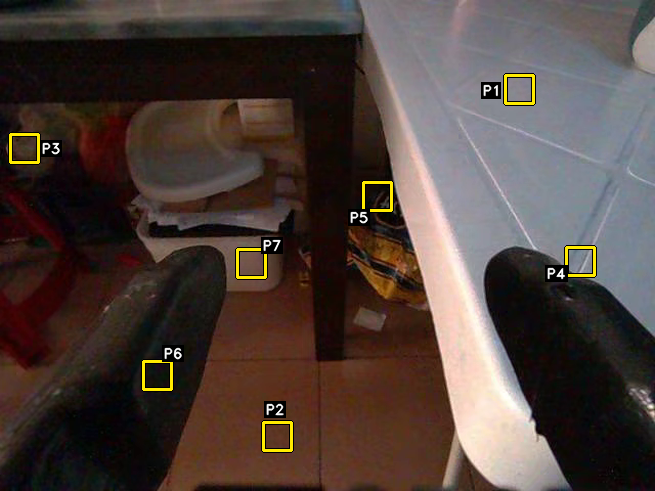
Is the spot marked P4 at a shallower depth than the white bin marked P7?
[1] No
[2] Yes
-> [2]
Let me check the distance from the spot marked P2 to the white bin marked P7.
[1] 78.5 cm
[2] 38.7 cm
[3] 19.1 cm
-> [2]
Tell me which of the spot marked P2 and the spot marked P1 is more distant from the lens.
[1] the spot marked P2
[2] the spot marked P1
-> [1]
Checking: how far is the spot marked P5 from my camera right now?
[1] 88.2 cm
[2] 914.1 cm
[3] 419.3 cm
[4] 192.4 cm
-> [1]
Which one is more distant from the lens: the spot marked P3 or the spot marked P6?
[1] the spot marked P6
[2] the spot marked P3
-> [2]
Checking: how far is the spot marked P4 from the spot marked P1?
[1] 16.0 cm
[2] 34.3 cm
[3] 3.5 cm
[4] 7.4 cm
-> [1]
